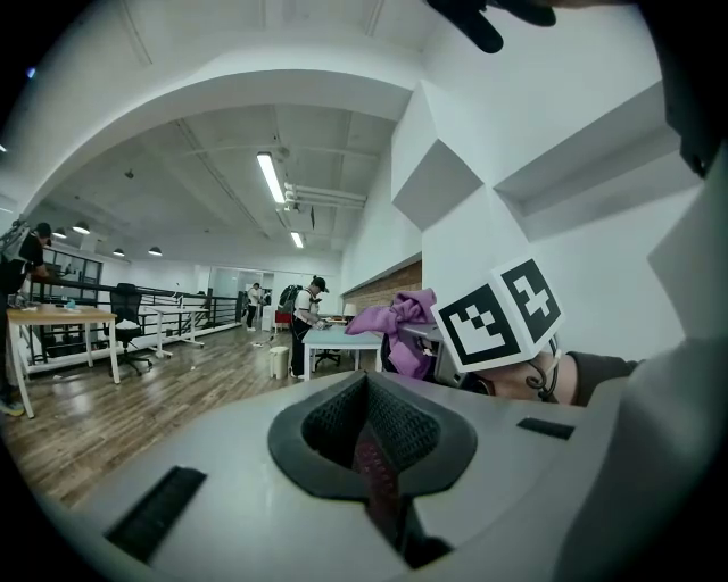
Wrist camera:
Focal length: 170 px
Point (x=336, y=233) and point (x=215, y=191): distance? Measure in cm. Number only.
305.5
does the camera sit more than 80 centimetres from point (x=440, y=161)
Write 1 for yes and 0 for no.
0
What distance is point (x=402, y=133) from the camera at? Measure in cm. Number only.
69.5
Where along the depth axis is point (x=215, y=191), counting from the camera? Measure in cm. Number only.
269.9
